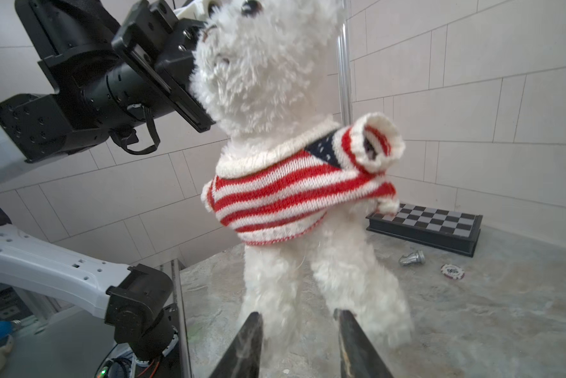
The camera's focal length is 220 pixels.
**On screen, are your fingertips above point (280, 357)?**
yes

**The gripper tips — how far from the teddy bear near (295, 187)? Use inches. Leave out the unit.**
3.1

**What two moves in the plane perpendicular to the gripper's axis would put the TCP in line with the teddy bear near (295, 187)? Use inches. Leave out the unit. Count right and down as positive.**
(0.1, -1.1)

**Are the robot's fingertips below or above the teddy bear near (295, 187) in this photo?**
below

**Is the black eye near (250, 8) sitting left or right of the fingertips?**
left

